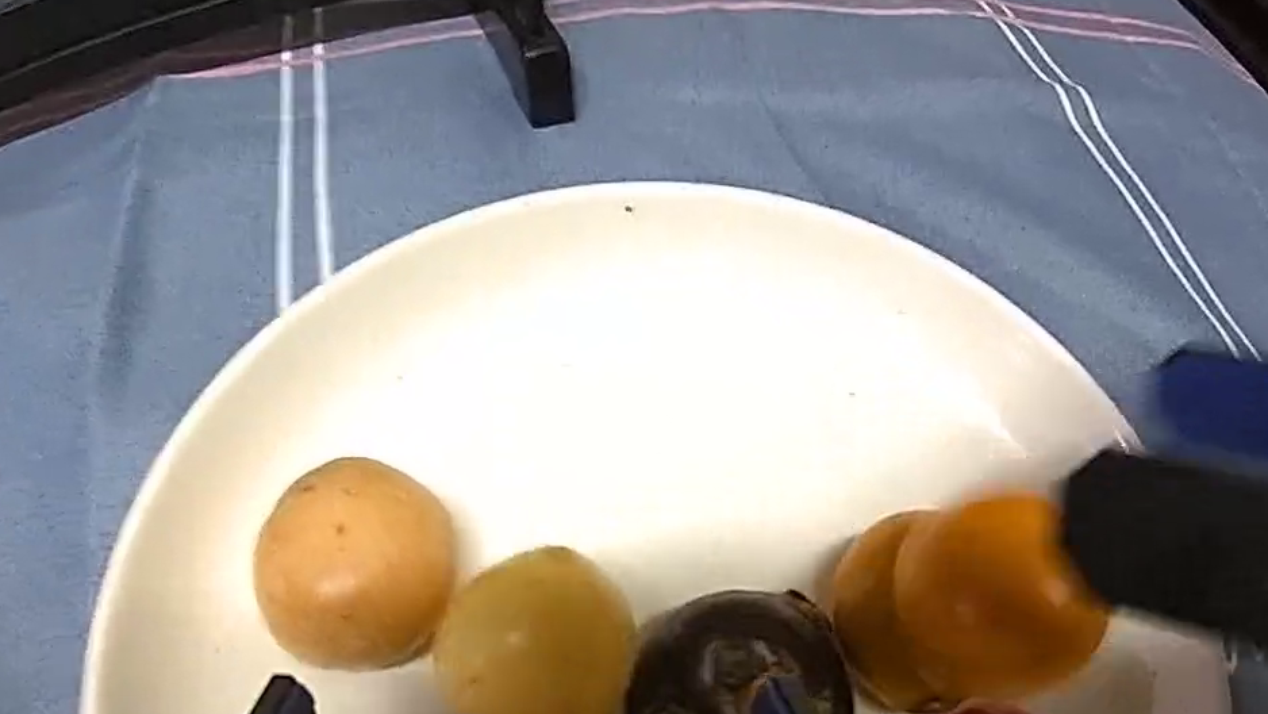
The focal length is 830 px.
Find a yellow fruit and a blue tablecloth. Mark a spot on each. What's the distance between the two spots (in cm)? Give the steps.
Yellow fruit: pixel (533, 644), depth ≈ 14.8 cm
Blue tablecloth: pixel (800, 60), depth ≈ 28.0 cm
Offset in the image plane ≈ 21.6 cm
Depth offset = 28.0 − 14.8 = 13.2 cm
Distance = √(offset in the image plane² + depth offset²) = √(21.6² + 13.2²) = 25.3 cm
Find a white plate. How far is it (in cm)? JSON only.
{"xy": [800, 263], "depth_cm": 20.6}
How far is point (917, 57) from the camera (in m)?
0.279
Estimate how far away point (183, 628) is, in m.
0.165
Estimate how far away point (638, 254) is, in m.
0.210
